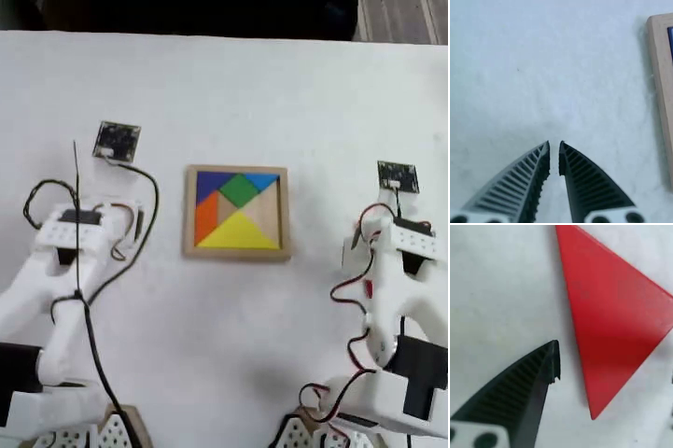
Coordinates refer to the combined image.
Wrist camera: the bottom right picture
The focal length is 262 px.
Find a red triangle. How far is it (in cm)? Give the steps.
Position in the image: (612, 302)
Edges: (572, 315), (672, 295)
Span in the image = √((672 - 572)² + (315 - 295)²) = 102 px
True span ≈ 4.3 cm
Depth = focal length × true span / span in the image = 262 × 4.3 / 102 = 11.0 cm
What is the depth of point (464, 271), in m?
0.116
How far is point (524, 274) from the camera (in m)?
0.116
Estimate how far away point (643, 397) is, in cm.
13.0
